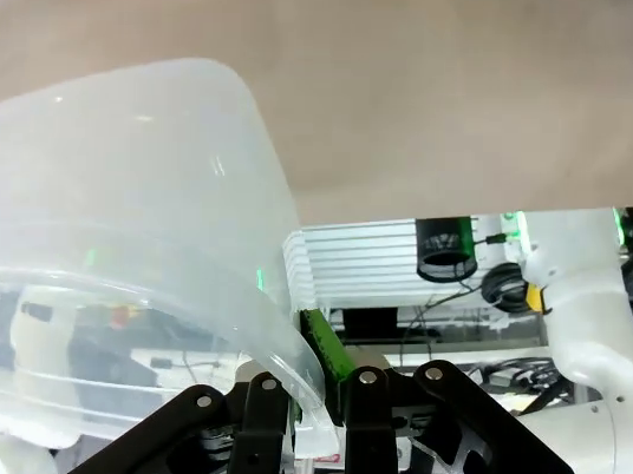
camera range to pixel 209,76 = 26 centimeters
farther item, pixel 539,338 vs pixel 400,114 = pixel 539,338
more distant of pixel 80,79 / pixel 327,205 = pixel 327,205
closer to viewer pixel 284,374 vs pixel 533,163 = pixel 284,374
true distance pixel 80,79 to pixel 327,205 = 23 centimeters
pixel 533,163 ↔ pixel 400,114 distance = 12 centimeters
